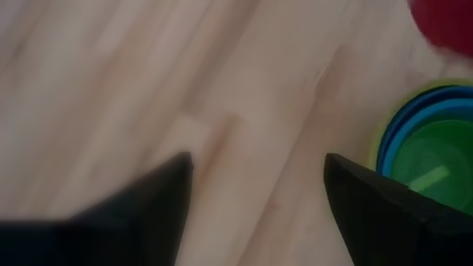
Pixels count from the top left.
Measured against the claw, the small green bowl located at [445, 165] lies right.
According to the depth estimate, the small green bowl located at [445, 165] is 0.28 metres from the camera.
